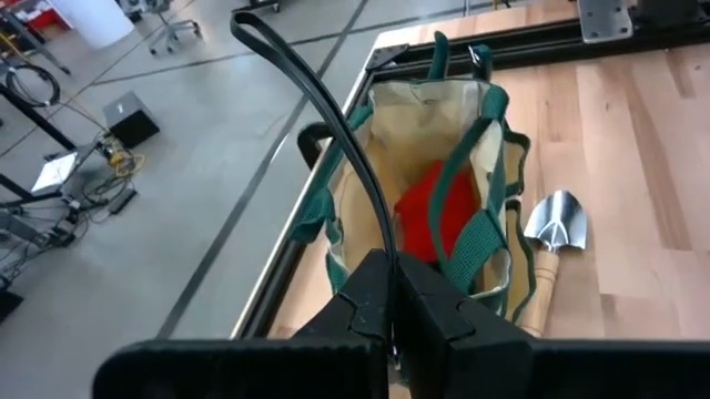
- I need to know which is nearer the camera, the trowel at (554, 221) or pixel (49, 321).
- the trowel at (554, 221)
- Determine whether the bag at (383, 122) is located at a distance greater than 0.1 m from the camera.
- yes
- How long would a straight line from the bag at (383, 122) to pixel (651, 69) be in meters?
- 0.33 m
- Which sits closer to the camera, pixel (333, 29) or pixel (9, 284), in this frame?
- pixel (9, 284)
